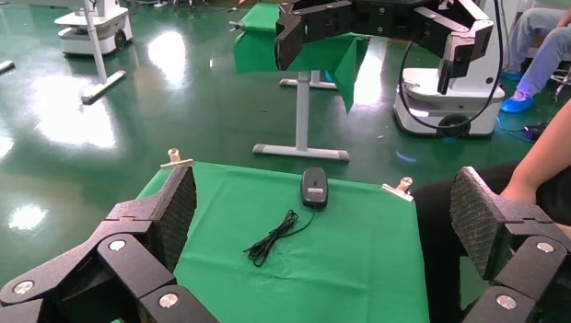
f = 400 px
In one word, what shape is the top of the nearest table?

Rectangular

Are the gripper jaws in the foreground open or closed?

The gripper jaws are open.

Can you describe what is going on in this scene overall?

A pair of dark gripper jaws is positioned over a small table covered with a green cloth, on which a small black device with a cord rests. Behind it, on a glossy green floor, are another robot arm, a second table with a green cloth and some white wheeled bases. Parts of people can be seen at the right side.

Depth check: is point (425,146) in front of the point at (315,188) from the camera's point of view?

No.

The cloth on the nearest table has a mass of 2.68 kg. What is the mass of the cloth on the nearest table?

2.68 kg

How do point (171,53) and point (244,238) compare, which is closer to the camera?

Point (244,238).

